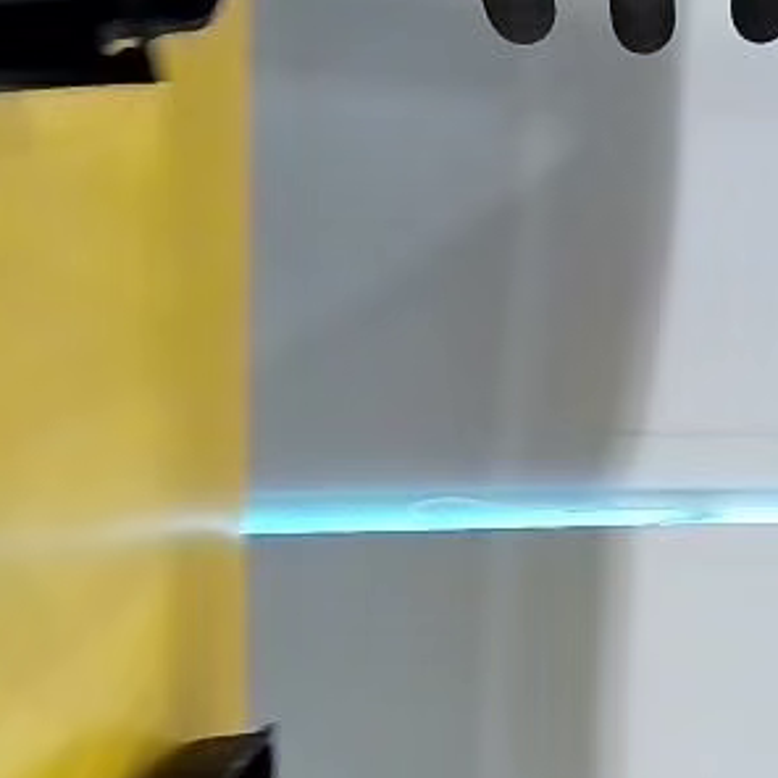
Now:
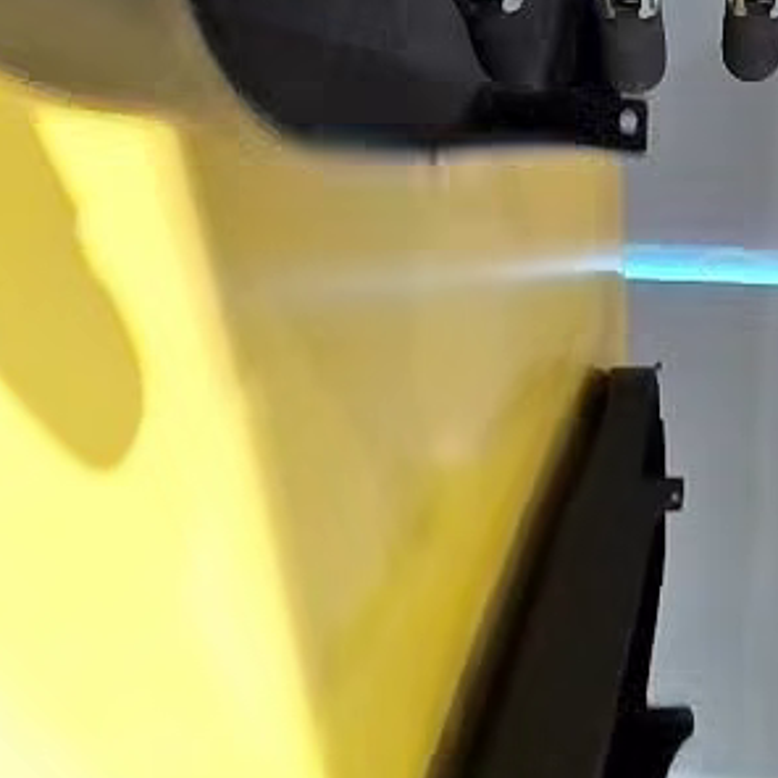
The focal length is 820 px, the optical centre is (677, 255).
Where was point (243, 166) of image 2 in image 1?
out of view
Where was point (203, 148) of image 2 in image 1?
out of view
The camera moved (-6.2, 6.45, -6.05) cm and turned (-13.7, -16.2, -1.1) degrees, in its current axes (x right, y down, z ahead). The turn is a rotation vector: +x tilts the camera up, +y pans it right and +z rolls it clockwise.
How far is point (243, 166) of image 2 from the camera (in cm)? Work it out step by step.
In image 1: out of view, so can't triangulate
Depth by eye ≈ 12.5 cm
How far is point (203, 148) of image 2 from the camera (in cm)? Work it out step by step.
In image 1: out of view, so can't triangulate
Depth by eye ≈ 11.9 cm
